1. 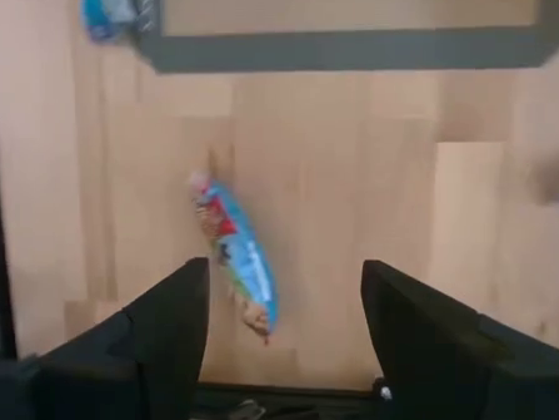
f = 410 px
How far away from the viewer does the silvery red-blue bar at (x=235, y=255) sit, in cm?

about 30.7 centimeters

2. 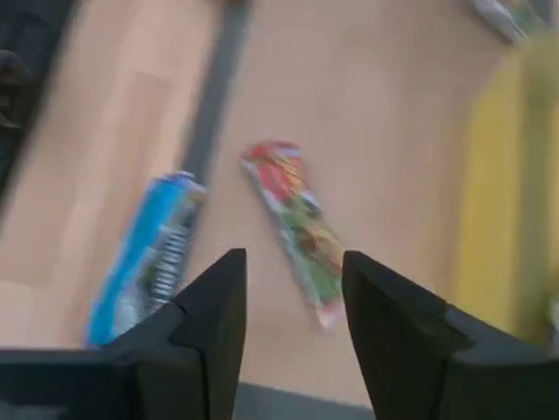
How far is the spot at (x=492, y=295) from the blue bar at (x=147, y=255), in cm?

about 26.4 centimeters

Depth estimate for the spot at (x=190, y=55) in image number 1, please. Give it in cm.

about 30.3 centimeters

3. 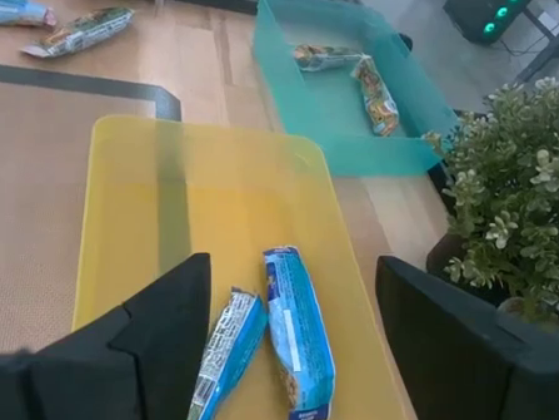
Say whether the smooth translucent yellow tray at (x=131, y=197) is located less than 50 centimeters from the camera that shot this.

yes

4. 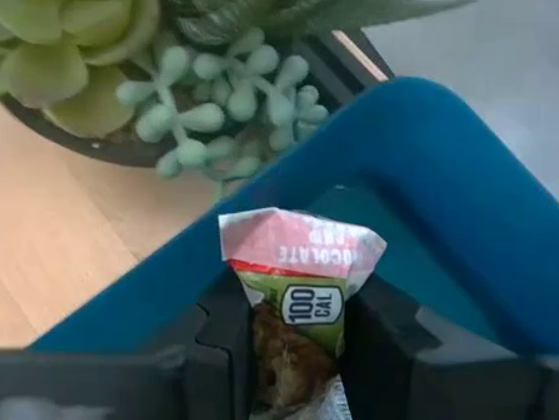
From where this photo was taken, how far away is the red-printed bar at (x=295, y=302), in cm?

about 7.7 centimeters

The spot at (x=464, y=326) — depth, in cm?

about 16.3 centimeters

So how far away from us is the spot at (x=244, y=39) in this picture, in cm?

about 10.3 centimeters

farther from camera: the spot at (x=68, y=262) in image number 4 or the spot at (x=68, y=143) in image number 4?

the spot at (x=68, y=262) in image number 4

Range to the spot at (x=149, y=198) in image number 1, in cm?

about 32.7 centimeters

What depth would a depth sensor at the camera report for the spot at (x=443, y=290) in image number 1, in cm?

about 32.5 centimeters

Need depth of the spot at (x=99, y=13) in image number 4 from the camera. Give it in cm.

about 9.7 centimeters

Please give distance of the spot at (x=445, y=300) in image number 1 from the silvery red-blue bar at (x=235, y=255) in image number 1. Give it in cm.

about 23.8 centimeters

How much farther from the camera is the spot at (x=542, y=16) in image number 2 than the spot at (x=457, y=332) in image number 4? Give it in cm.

32.3 centimeters

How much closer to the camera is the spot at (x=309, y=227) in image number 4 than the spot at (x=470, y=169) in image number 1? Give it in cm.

23.3 centimeters

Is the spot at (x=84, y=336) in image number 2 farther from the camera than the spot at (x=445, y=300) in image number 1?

yes

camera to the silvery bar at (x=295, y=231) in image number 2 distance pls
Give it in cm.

about 30.6 centimeters

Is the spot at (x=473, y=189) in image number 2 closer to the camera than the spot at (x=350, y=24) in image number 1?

no

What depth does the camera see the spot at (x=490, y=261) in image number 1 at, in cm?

about 31.9 centimeters

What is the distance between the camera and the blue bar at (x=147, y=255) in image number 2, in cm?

about 28.7 centimeters

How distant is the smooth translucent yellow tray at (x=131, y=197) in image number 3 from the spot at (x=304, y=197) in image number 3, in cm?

about 15.2 centimeters

